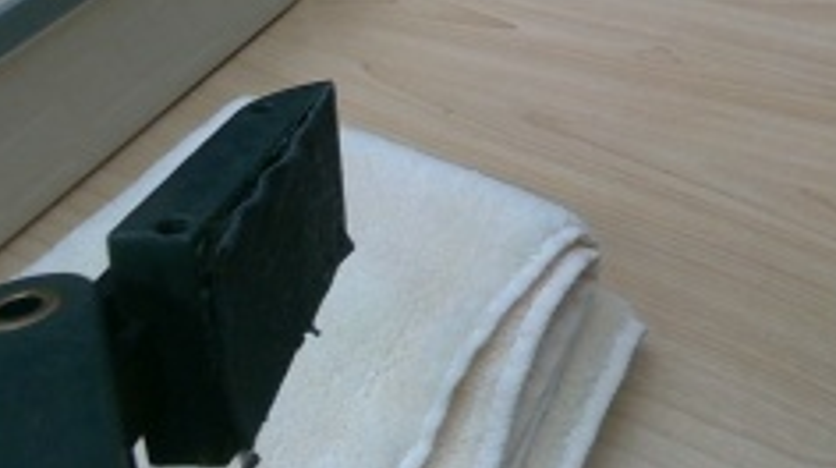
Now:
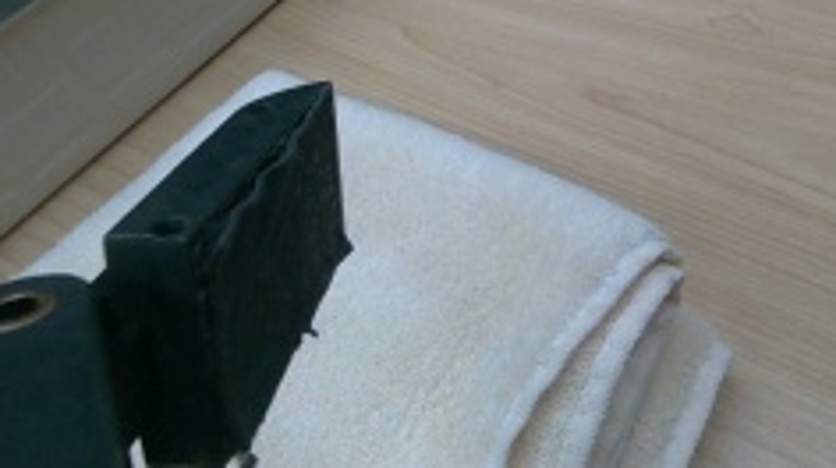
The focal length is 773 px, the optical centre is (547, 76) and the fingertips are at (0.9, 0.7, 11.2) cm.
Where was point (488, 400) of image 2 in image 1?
[433, 360]
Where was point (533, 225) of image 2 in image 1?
[472, 216]
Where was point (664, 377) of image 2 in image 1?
[585, 344]
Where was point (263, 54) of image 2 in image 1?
[234, 88]
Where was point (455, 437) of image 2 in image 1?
[405, 392]
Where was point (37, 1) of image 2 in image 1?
[34, 38]
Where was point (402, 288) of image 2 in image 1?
[360, 274]
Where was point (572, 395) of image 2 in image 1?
[502, 351]
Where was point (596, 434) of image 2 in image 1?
[523, 383]
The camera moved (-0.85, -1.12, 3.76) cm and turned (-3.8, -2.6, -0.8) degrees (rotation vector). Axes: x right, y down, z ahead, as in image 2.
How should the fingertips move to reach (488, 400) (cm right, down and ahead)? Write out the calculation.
In image 1: (433, 360)
Lens distortion: small
With the camera's turn undone = (433, 360) rotated by (3.8, 2.6, 0.8) degrees = (467, 300)
Parallax in y = 300 - 400 = -100 px
Pixels from centre = 300 - 76 = 224 px
Depth = (focal length * move down - pixels from centre * move ahead) / parallax = (773 * (-1.12) - 224 * 3.76) / (-100) = (-865.76 - 842.24) / (-100) = -1708 / (-100) = 17.1 cm
Right of the camera = (x - centre x) * depth / focal length = (488 - 547) * 17.1 / 773 = -1.3 cm
Down from the camera = (y - centre y) * depth / focal length = (400 - 76) * 17.1 / 773 = 7.2 cm
Offset = (right, down, depth) - fingertips = (-1.3, 7.2, 17.1) - (0.9, 0.7, 11.2) = (-2.2, 6.5, 5.9) cm
Between the fingers? no
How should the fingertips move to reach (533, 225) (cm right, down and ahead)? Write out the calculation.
In image 1: (472, 216)
Lens distortion: small
With the camera's turn undone = (472, 216) rotated by (3.8, 2.6, 0.8) degrees = (506, 162)
Parallax in y = 162 - 225 = -63 px
Pixels from centre = 162 - 76 = 86 px
Depth = (focal length * move down - pixels from centre * move ahead) / parallax = (773 * (-1.12) - 86 * 3.76) / (-63) = (-865.76 - 323.36) / (-63) = -1189.12 / (-63) = 18.9 cm
Right of the camera = (x - centre x) * depth / focal length = (533 - 547) * 18.9 / 773 = -0.3 cm
Down from the camera = (y - centre y) * depth / focal length = (225 - 76) * 18.9 / 773 = 3.6 cm
Offset = (right, down, depth) - fingertips = (-0.3, 3.6, 18.9) - (0.9, 0.7, 11.2) = (-1.2, 2.9, 7.7) cm
Between the fingers? no
